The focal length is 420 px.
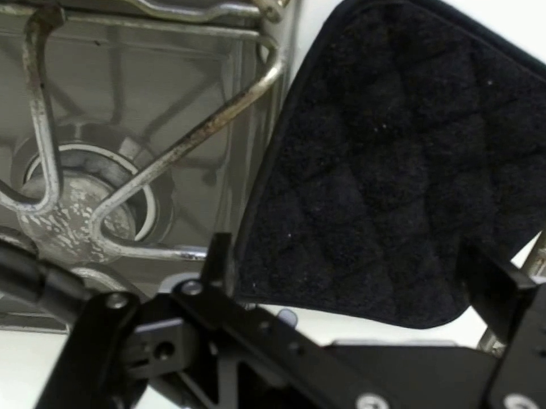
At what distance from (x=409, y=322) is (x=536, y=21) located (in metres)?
0.18

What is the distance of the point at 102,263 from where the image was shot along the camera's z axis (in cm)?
25.1

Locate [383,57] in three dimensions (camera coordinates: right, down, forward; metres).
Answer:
(0.049, -0.066, 0.188)

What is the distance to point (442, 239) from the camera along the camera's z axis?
0.801ft

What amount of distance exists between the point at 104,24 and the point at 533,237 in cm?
26.2

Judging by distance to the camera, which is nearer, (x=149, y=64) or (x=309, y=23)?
(x=309, y=23)

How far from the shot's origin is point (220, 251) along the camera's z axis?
0.464ft

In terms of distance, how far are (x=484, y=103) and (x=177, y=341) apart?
0.592ft

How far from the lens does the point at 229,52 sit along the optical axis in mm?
209

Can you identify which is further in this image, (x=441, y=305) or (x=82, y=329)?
(x=441, y=305)

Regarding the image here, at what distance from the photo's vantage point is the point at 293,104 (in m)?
0.19

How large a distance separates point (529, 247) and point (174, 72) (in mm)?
238

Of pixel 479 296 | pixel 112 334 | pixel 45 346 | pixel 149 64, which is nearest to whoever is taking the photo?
pixel 112 334

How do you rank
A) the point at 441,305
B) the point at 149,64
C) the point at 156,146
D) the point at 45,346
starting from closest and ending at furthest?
the point at 149,64, the point at 156,146, the point at 441,305, the point at 45,346

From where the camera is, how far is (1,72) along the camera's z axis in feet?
0.68

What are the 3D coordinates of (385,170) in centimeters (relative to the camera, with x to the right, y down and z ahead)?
(5.8, -1.8, 21.7)

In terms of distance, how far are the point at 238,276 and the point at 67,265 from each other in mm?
110

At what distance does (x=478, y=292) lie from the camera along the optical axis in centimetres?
14.6

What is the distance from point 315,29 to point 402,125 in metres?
0.06

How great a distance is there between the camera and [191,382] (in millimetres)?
111

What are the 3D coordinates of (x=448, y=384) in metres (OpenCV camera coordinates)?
(0.035, 0.036, 0.084)

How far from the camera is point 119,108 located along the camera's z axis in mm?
229

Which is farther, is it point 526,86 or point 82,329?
point 526,86
